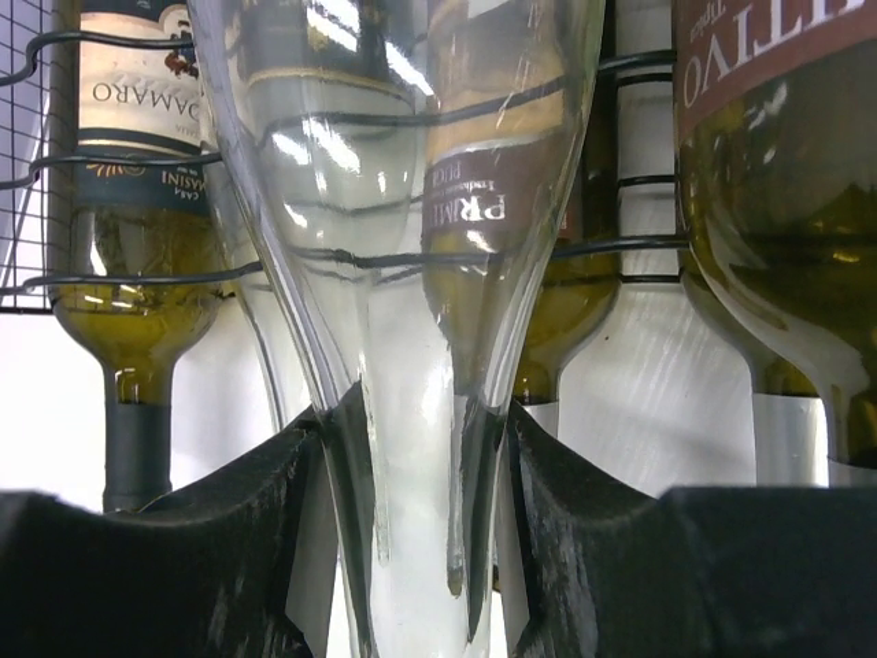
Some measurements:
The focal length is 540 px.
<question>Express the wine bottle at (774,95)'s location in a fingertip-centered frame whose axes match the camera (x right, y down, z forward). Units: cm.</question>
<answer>(5.1, -5.2, -7.7)</answer>
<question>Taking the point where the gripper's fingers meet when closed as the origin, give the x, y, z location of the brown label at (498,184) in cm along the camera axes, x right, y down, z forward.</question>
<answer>(1.7, -4.7, -4.8)</answer>
